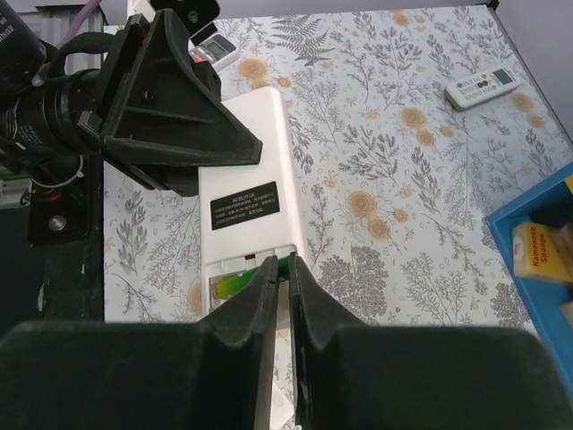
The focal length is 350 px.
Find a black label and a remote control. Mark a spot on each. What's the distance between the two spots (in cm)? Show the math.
Black label: at (253, 203), depth ~ 17.3 cm
Remote control: at (474, 90), depth ~ 55.5 cm
Gap in the image plane ~ 37.2 cm
Depth gap = 55.5 - 17.3 = 38.2 cm
Straight-line distance = sqrt(gap in the image plane**2 + depth gap**2) = sqrt(37.2**2 + 38.2**2) = 53.3 cm
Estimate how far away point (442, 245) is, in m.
0.468
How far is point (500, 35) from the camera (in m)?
0.647
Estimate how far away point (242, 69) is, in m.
0.556
